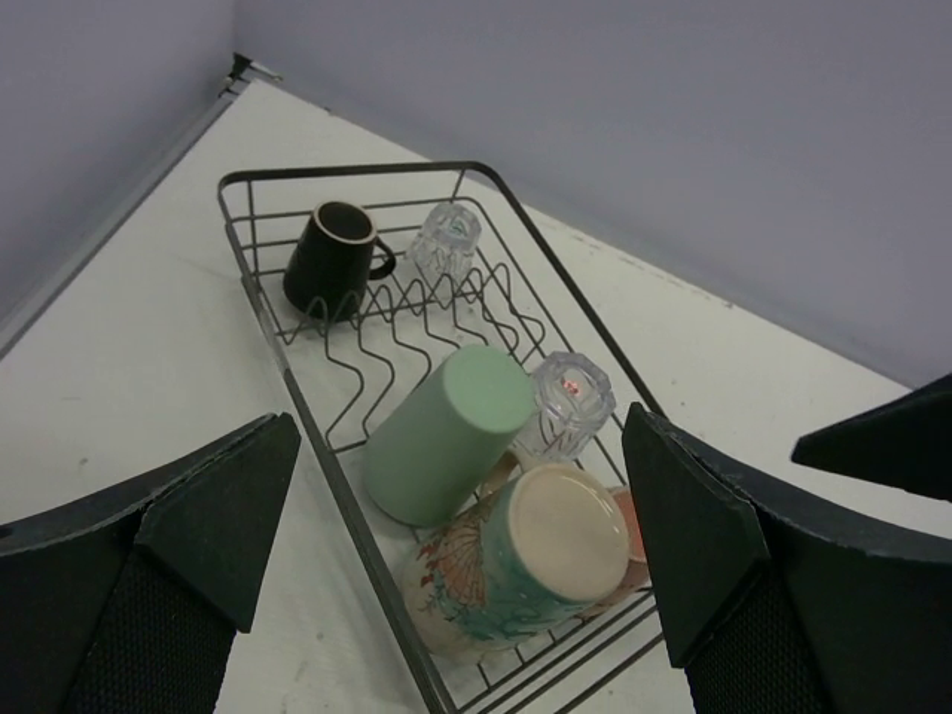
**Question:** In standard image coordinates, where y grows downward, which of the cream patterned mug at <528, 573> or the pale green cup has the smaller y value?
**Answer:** the pale green cup

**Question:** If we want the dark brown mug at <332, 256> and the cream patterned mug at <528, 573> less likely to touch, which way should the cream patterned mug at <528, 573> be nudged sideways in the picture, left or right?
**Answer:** right

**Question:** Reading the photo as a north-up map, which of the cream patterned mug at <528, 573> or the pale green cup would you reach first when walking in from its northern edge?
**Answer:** the pale green cup

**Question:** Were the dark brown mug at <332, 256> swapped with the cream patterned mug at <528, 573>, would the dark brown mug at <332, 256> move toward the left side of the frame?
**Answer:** no

